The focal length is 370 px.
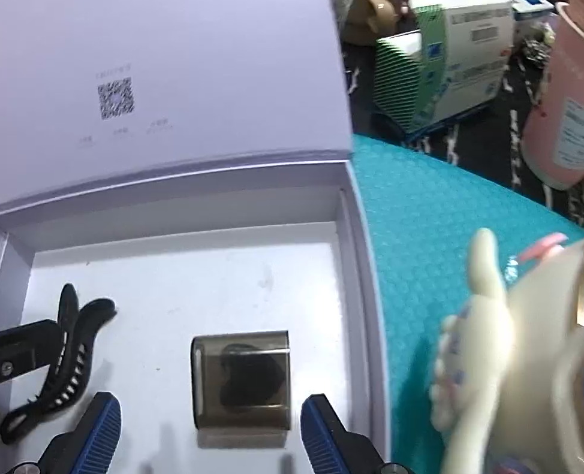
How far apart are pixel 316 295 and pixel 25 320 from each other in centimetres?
19.1

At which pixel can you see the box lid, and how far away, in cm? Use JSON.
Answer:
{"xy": [153, 72], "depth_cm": 16.0}

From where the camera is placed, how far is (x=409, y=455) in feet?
0.52

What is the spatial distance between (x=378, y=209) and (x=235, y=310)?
0.344 ft

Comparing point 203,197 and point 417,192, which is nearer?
point 203,197

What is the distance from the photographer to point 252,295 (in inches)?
7.86

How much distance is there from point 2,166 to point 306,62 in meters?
0.18

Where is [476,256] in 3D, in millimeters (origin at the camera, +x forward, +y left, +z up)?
(128, -71, -4)

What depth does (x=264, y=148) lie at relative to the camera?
0.563ft

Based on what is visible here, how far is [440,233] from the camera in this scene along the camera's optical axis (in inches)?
8.45

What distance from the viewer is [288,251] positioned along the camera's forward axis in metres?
0.21

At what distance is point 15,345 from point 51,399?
0.09m

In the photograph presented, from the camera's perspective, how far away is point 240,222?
0.707 ft

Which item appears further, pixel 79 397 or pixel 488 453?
pixel 79 397

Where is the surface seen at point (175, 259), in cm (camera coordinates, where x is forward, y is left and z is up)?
(21.2, 6.9, -1.3)

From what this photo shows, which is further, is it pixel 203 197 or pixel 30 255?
pixel 30 255

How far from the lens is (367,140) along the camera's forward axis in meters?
0.24

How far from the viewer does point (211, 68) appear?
16.1 cm
